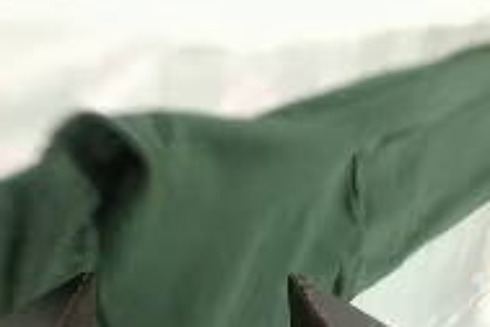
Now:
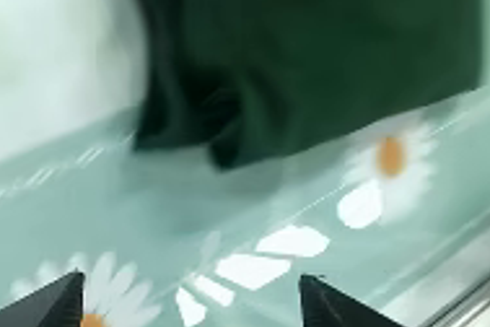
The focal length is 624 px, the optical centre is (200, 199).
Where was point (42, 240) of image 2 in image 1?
out of view
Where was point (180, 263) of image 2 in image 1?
out of view
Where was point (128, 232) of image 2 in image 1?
out of view
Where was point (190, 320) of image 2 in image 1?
out of view
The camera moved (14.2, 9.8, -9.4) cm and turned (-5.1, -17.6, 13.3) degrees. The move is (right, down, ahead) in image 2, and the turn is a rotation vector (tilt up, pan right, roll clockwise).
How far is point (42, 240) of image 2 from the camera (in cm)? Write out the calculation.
Same point in image 1: out of view, so can't triangulate
Estimated depth: about 37.5 cm
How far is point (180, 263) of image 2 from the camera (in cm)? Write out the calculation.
Same point in image 1: out of view, so can't triangulate
Estimated depth: about 43.1 cm
